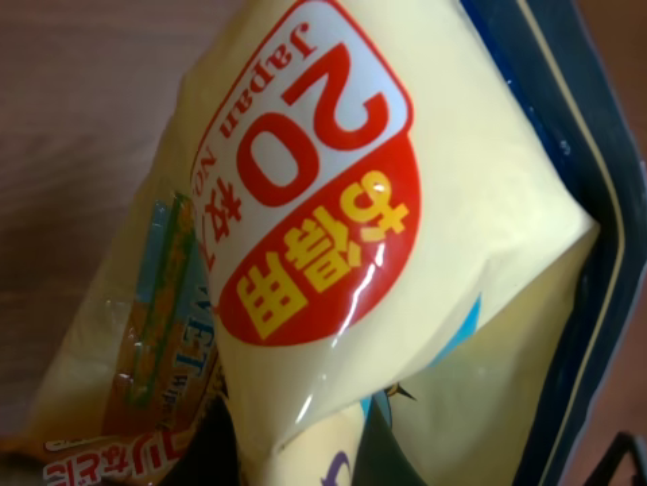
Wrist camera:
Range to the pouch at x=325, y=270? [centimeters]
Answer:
7.1
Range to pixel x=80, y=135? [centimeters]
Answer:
35.2
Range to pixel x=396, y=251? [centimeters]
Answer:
7.2
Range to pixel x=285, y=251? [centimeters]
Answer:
7.2
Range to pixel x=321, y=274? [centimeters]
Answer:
7.1
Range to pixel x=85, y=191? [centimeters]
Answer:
35.5
